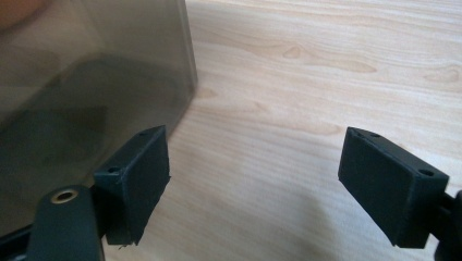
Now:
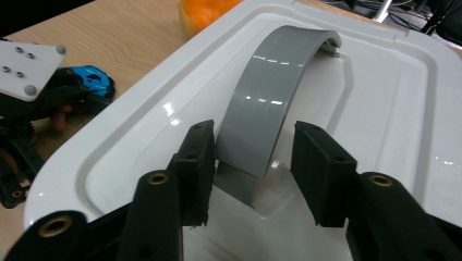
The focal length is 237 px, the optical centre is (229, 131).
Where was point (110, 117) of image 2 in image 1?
moved
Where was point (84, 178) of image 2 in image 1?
moved
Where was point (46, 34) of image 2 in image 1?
out of view
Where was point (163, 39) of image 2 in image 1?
out of view
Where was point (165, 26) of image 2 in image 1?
out of view
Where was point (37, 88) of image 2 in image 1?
out of view
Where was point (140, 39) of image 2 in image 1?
out of view
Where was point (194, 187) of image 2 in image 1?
on the gripper
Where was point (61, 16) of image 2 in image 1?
out of view
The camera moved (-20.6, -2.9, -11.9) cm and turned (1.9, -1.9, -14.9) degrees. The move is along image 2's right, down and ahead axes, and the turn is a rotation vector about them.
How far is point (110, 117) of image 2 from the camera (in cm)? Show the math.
Match in image 1: it moved, so can't triangulate
Depth by eye: about 14.7 cm
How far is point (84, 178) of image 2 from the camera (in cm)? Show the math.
Match in image 1: it moved, so can't triangulate
Depth by eye: about 12.8 cm
